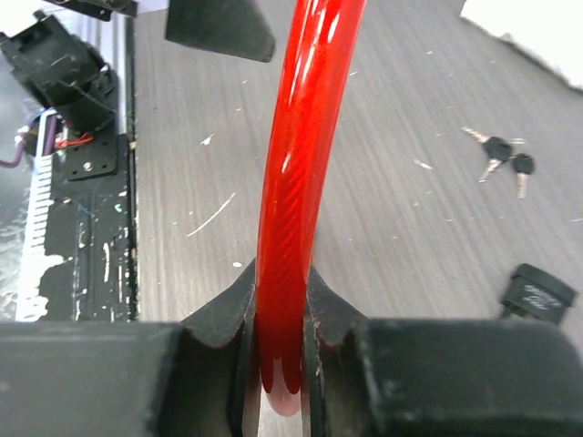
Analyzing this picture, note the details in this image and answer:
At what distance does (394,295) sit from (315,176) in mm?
350

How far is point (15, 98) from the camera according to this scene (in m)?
0.55

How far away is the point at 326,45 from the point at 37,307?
0.46 metres

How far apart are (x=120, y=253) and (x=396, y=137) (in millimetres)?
387

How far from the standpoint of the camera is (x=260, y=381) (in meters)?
0.10

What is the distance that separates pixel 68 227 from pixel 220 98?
27.4 centimetres

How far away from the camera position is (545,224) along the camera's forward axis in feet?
1.38

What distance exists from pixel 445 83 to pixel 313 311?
547 mm

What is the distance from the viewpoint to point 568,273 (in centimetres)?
39.3

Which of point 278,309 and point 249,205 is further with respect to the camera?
point 249,205

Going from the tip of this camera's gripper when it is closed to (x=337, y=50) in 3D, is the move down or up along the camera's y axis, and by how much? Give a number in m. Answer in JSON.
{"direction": "up", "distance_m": 0.050}

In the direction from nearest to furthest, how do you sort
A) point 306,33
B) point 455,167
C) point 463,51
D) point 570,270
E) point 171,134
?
point 306,33, point 570,270, point 455,167, point 171,134, point 463,51

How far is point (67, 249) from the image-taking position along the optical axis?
431 millimetres

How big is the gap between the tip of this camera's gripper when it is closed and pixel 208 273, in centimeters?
28.2

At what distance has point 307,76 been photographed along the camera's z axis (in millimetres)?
67

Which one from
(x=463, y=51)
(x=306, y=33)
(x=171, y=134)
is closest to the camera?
(x=306, y=33)

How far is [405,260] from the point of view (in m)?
0.41

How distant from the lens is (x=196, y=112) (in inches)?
20.66

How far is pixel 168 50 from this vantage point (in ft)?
1.93

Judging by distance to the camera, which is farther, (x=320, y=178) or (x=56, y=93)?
(x=56, y=93)

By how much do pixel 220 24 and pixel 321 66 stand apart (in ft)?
0.52

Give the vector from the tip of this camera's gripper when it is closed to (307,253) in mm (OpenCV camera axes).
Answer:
(7, -11, -69)

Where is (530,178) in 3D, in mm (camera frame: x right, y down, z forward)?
(309, -55, 449)

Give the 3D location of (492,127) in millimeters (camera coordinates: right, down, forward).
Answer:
(283, -132, 488)

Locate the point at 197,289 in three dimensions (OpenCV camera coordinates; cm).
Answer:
(-10.1, 7.6, 40.5)

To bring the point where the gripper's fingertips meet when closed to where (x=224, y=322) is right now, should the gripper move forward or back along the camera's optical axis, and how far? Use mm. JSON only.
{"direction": "back", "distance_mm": 69}
